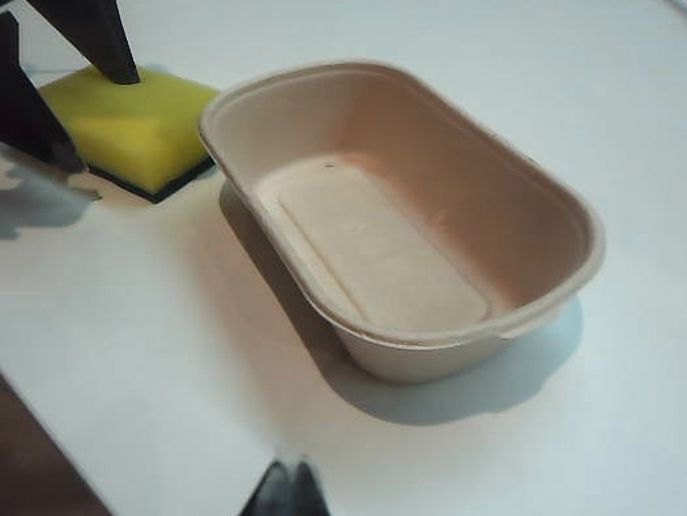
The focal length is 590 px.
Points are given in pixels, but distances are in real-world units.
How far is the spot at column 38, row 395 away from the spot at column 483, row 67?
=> roughly 13.2 inches
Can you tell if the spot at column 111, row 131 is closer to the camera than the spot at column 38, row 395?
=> nope
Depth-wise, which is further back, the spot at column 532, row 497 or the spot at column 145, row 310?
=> The spot at column 145, row 310 is further.
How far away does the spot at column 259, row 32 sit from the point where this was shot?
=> The spot at column 259, row 32 sits about 18.2 inches away.
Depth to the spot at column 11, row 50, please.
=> The spot at column 11, row 50 sits about 10.1 inches away.
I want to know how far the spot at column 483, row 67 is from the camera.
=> 16.1 inches, roughly.
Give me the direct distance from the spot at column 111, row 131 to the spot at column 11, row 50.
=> Just about 2.4 inches.
